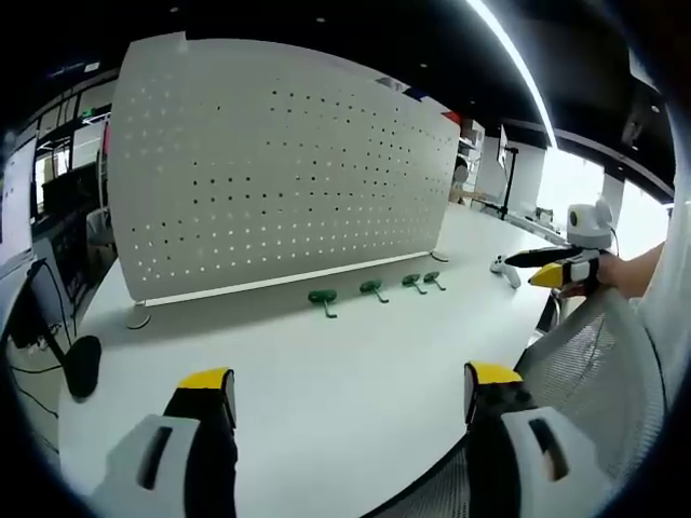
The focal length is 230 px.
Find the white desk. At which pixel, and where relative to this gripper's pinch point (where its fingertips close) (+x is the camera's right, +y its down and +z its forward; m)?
[324, 367], offset (-0.025, 0.069, 0.119)

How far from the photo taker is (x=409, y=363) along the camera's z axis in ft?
0.855

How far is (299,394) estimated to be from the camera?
20.5cm

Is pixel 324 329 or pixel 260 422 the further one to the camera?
pixel 324 329

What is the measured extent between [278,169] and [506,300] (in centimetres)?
52.9

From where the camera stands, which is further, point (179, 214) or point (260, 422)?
point (179, 214)

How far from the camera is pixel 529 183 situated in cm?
370.5

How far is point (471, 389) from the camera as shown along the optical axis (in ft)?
0.268

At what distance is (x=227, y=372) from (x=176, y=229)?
263mm

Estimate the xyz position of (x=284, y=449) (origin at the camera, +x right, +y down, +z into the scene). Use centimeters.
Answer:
(-5.6, 16.3, 14.5)

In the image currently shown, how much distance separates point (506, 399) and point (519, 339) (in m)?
0.351

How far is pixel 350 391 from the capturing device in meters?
0.217

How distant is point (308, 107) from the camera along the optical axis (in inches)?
10.97

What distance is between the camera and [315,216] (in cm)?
37.4

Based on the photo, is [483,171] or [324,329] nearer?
[324,329]

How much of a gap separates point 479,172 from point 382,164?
518.2 centimetres

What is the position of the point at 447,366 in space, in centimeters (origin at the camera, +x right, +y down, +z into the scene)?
(12.9, 13.4, 25.7)

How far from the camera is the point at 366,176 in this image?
1.292ft
